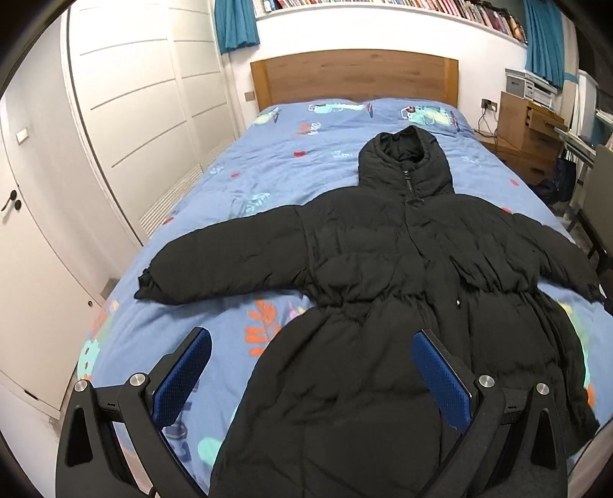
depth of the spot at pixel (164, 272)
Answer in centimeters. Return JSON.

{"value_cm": 38.4}

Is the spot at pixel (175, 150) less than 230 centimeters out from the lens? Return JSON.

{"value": true}

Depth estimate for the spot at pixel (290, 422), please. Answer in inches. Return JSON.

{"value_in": 8.8}

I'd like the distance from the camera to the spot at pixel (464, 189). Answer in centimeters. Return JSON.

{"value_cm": 58.0}

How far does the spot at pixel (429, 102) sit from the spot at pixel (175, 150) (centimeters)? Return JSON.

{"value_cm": 158.9}

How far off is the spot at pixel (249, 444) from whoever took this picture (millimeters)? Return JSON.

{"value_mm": 206}

